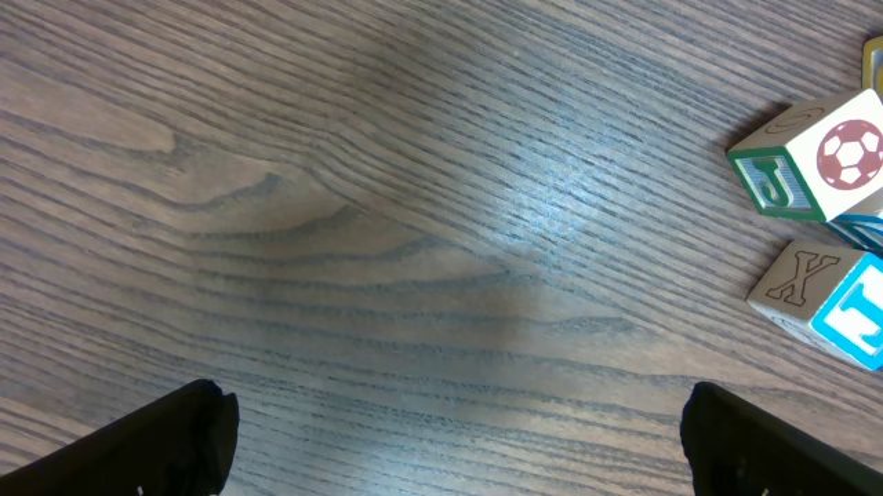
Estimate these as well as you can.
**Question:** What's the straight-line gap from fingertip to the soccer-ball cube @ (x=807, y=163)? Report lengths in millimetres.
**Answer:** 137 millimetres

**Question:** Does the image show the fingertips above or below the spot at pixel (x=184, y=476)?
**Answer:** above

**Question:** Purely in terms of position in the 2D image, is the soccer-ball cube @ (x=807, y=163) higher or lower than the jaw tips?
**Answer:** higher

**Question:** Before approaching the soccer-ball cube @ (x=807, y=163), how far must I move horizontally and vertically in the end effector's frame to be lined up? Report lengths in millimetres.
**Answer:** 114 millimetres to the right, 35 millimetres up

